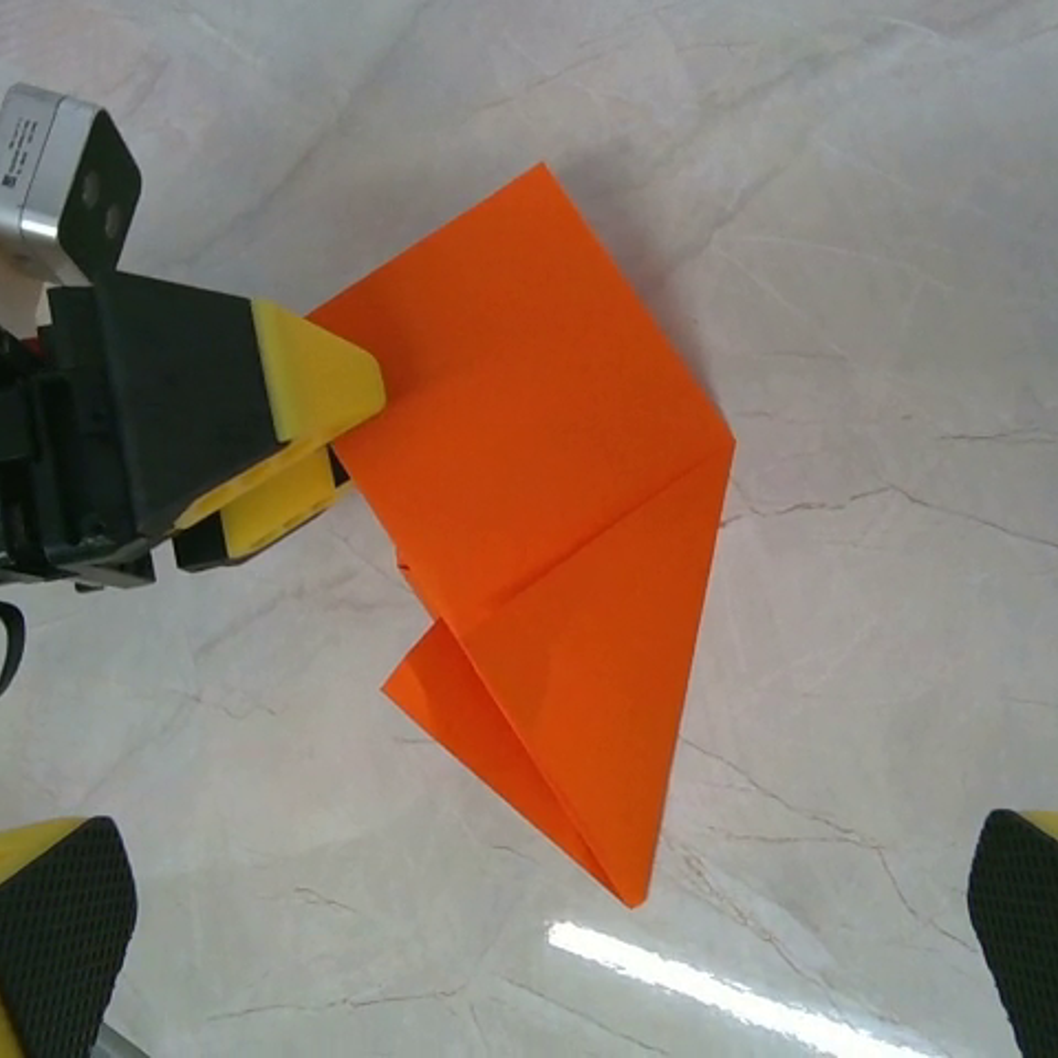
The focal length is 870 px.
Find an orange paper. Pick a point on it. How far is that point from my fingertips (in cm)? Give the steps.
Where the fingertips would meet: pixel (550, 858), depth ≈ 9.3 cm
Orange paper: pixel (543, 461), depth ≈ 24.1 cm
Ahead = object depth - fingertip depth = 24.1 - 9.3 = 14.8 cm
Right of the fingertips ≈ 0.0 cm
Down from the fingertips ≈ -5.5 cm
Straight-line distance = √(ahead² + right² + down²) = √(14.8² + 0.0² + (-5.5)²) = 15.8 cm
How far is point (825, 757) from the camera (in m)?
0.214
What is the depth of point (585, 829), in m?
0.234
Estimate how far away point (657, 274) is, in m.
0.258
